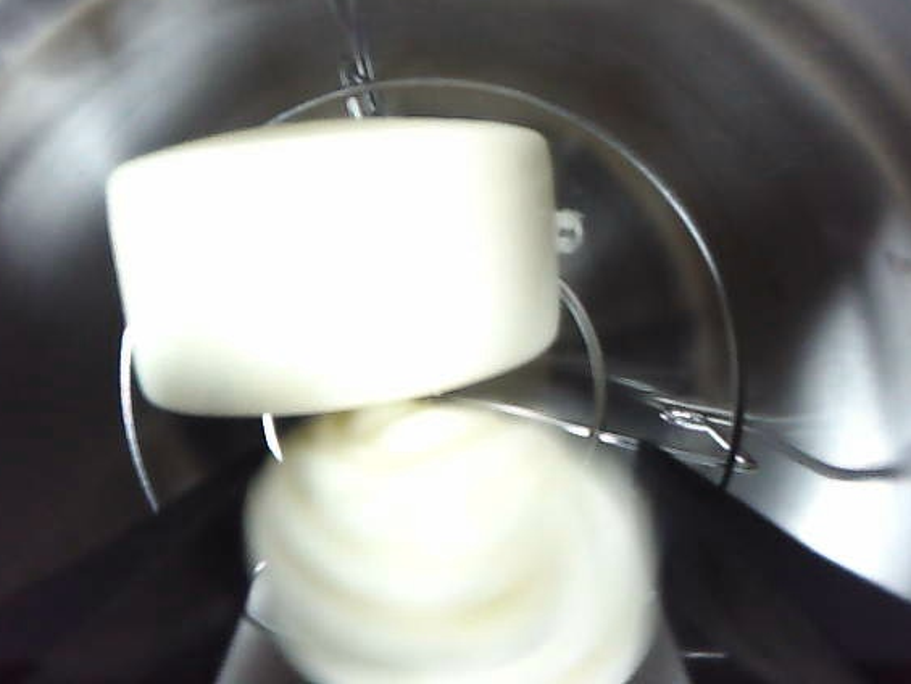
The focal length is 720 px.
- What is the direct line distance between the smooth cream bun seen at (329, 266) and the ridged swirl bun seen at (449, 557)? No need to be exact.
- 44 mm
